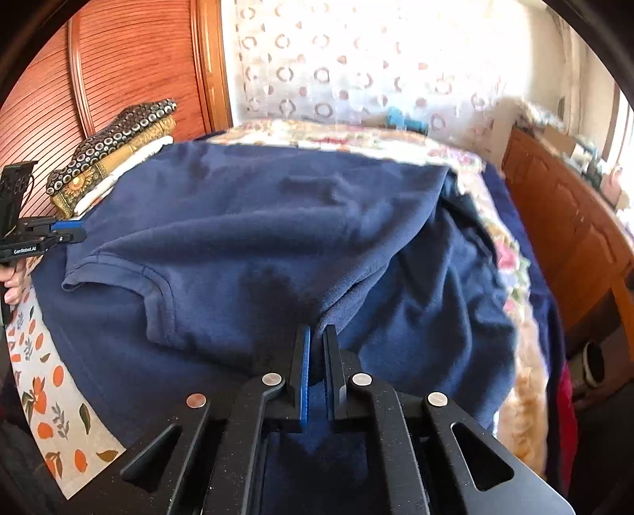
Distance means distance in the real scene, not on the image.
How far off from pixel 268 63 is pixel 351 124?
0.939 meters

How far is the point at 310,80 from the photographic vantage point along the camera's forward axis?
5.324 ft

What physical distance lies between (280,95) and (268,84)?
16.0 cm

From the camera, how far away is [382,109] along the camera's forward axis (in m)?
1.680

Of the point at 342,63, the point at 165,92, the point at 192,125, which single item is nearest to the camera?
the point at 165,92

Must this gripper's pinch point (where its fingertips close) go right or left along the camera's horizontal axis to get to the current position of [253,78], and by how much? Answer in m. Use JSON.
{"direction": "left", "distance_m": 0.568}

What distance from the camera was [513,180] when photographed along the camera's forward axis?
4.003ft

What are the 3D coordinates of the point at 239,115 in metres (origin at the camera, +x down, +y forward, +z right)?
(-1.484, 1.970, -0.751)

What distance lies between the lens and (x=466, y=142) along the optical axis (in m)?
1.598

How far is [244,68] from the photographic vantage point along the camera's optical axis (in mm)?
1601

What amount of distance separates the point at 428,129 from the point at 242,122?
5.608 feet

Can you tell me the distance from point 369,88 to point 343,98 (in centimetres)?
24.0

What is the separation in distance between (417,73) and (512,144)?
89.8 centimetres

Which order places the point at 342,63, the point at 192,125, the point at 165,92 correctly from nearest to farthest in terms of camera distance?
the point at 165,92, the point at 192,125, the point at 342,63

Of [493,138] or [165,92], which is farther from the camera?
[493,138]

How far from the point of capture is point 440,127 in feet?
5.271

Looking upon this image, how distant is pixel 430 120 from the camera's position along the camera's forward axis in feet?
5.247

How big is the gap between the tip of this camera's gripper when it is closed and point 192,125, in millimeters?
1459

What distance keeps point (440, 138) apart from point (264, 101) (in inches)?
61.96

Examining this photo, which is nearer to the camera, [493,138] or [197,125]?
[197,125]

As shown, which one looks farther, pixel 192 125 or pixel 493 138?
pixel 493 138

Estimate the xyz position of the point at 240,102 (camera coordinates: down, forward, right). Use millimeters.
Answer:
(-1582, 1868, -728)

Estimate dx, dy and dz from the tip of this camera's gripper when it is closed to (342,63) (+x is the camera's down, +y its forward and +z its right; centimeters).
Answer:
(-167.2, 132.5, 20.4)

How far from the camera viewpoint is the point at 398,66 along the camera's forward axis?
1.351 m

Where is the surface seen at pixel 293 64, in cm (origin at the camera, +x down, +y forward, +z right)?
(-171.3, 152.9, -20.2)

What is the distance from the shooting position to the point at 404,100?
155.9 cm
